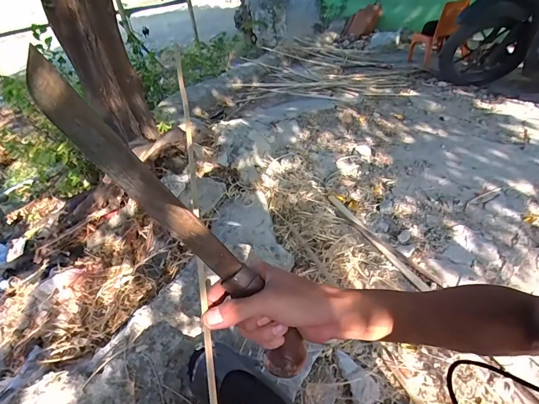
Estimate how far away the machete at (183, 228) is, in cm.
34.1
